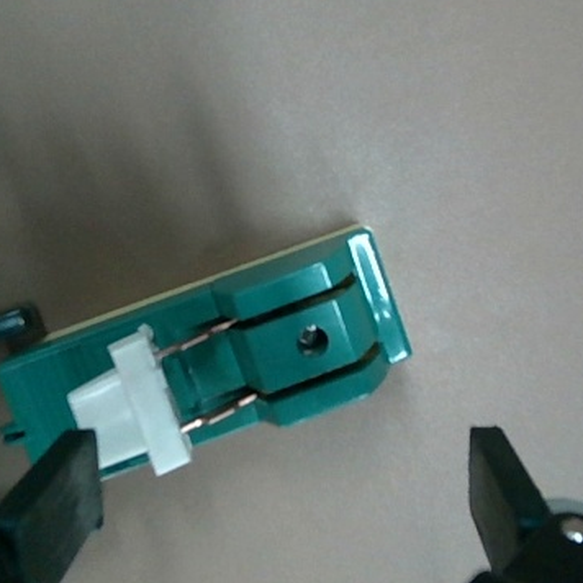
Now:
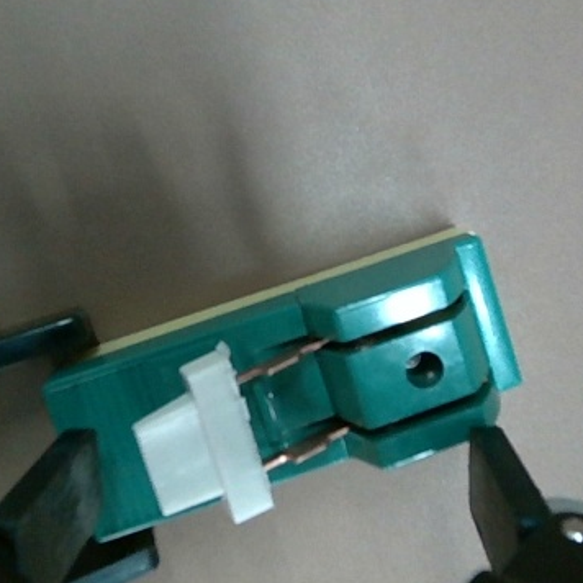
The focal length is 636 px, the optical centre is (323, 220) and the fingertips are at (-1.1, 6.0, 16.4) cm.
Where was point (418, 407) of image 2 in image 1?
[308, 374]
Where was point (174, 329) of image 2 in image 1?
[111, 317]
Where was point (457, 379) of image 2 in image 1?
[341, 349]
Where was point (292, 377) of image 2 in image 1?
[207, 353]
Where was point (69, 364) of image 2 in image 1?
[21, 348]
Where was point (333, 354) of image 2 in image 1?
[238, 332]
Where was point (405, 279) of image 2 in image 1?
[296, 267]
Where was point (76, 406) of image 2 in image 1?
[24, 383]
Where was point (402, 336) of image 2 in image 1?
[292, 314]
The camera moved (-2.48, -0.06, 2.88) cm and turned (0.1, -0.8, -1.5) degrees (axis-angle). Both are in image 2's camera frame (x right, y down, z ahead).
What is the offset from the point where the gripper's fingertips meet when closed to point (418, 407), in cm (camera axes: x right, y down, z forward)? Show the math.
Match in image 1: (308, 374)
Lens distortion: small
With the camera's turn undone = (308, 374) rotated by (-0.1, 0.8, 1.5) degrees = (313, 375)
Parallax in x = 313 - 418 = -105 px
Pixels from centre = 313 - 323 = -10 px
Depth = (focal length * move right - pixels from centre * move ahead) / parallax = (636 * (-2.48) - (-10) * 2.88) / (-105) = (-1577.28 - (-28.8)) / (-105) = -1548.48 / (-105) = 14.7 cm
Right of the camera = (x - centre x) * depth / focal length = (418 - 323) * 14.7 / 636 = 2.2 cm
Down from the camera = (y - centre y) * depth / focal length = (407 - 220) * 14.7 / 636 = 4.3 cm
Offset = (right, down, depth) - fingertips = (2.2, 4.3, 14.7) - (-1.1, 6.0, 16.4) = (3.3, -1.7, -1.7) cm
Would closing now pinch that exact spot? maybe
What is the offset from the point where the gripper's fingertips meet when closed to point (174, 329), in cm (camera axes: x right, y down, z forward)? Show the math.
Match in image 1: (111, 317)
Lens distortion: small
With the camera's turn undone = (111, 317) rotated by (-0.1, 0.8, 1.5) degrees = (118, 312)
Parallax in x = 118 - 174 = -56 px
Pixels from centre = 118 - 323 = -205 px
Depth = (focal length * move right - pixels from centre * move ahead) / parallax = (636 * (-2.48) - (-205) * 2.88) / (-56) = (-1577.28 - (-590.4)) / (-56) = -986.88 / (-56) = 17.6 cm
Right of the camera = (x - centre x) * depth / focal length = (174 - 323) * 17.6 / 636 = -4.1 cm
Down from the camera = (y - centre y) * depth / focal length = (329 - 220) * 17.6 / 636 = 3.0 cm
Offset = (right, down, depth) - fingertips = (-4.1, 3.0, 17.6) - (-1.1, 6.0, 16.4) = (-3.0, -3.0, 1.2) cm
Would closing now pinch that exact spot? no
